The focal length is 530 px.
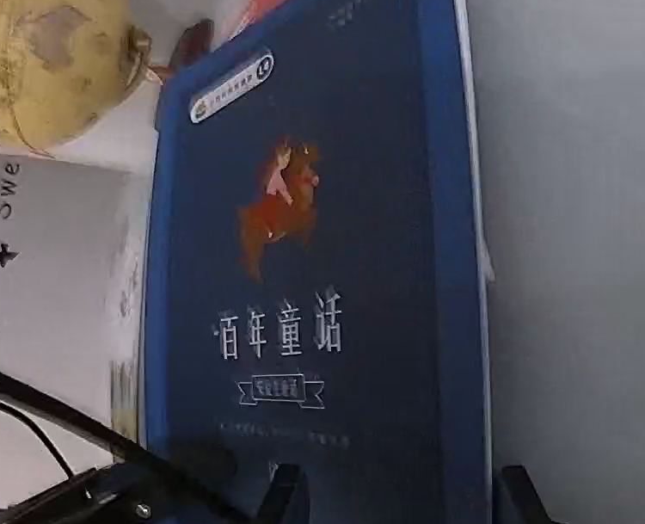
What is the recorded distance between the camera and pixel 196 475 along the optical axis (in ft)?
0.59

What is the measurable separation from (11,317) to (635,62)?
6.315 ft

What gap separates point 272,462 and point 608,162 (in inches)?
5.27

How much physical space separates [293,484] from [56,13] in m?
0.44

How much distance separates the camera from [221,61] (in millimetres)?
217

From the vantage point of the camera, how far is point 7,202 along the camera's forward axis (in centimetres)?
176.0

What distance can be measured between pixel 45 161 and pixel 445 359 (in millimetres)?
2159

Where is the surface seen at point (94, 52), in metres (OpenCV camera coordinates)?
(-0.204, -0.189, 0.414)

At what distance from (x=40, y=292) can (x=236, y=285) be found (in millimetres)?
1808

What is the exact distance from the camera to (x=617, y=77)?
0.11 meters

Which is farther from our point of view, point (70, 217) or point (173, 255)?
point (70, 217)

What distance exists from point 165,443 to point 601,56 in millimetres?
218

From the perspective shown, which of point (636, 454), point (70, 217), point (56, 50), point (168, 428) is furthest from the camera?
point (70, 217)

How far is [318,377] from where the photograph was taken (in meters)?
0.15

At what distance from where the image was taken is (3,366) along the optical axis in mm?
1549

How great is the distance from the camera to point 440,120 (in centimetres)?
12.3

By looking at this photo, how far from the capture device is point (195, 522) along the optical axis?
0.591ft

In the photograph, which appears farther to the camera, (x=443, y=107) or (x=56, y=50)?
(x=56, y=50)

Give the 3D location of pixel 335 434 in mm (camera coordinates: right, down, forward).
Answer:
(3, 48, 142)

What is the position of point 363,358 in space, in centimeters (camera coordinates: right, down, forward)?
(1.1, 2.5, 13.6)

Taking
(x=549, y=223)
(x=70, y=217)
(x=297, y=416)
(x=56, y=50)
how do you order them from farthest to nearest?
(x=70, y=217) > (x=56, y=50) > (x=297, y=416) > (x=549, y=223)

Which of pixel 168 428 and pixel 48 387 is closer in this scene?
pixel 168 428

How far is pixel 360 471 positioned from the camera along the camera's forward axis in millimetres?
133
